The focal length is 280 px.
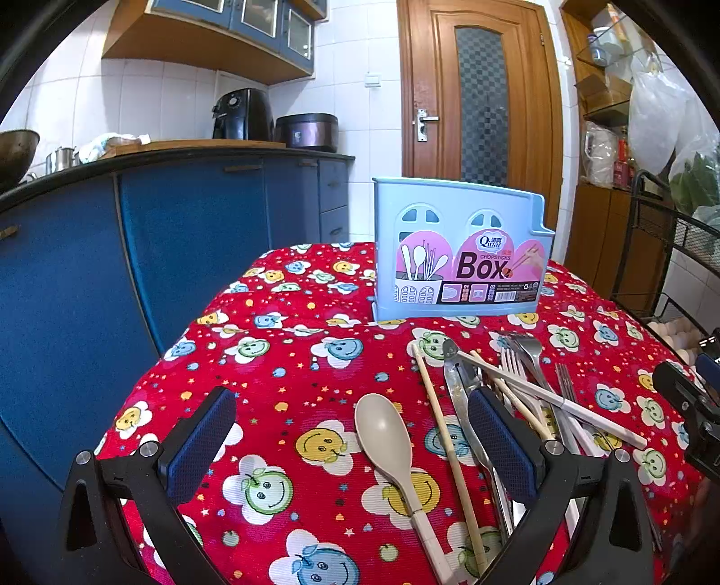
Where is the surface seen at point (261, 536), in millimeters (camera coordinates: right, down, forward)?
(-44, 108, 93)

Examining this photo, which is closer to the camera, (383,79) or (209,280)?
(209,280)

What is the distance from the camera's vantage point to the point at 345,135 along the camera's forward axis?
129.0 centimetres

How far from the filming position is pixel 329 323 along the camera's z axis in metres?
0.279

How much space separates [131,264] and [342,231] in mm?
1142

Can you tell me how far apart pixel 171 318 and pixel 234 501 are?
51.2 cm

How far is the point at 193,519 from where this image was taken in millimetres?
92

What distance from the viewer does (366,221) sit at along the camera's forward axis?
1.492 m

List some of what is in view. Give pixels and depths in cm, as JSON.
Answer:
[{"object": "beige spoon", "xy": [387, 445], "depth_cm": 13.7}]

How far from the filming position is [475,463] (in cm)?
12.6

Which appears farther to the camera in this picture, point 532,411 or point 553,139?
point 553,139

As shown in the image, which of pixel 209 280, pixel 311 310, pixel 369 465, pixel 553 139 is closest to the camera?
pixel 369 465

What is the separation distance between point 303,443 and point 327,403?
3.6 centimetres

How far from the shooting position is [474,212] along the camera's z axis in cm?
21.3

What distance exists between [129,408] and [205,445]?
0.147 m

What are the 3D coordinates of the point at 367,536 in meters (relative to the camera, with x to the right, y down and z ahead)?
(0.006, 0.103, 0.095)

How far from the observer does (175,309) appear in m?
0.507

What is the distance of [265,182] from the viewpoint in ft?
2.392
